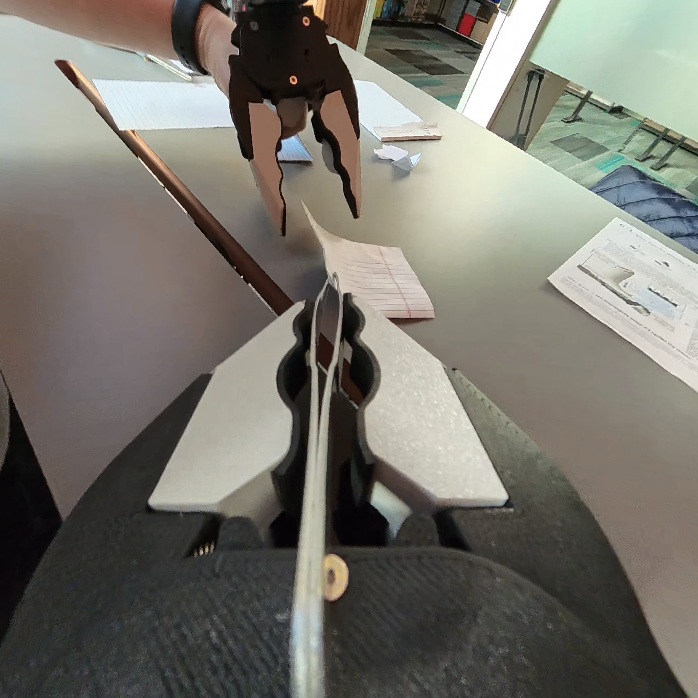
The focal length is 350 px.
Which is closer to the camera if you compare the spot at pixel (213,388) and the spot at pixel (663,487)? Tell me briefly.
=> the spot at pixel (213,388)
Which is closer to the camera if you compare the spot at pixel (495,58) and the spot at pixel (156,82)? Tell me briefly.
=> the spot at pixel (156,82)
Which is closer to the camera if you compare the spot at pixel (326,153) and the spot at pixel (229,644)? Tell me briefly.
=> the spot at pixel (229,644)
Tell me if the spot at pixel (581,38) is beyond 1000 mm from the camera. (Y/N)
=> Y.
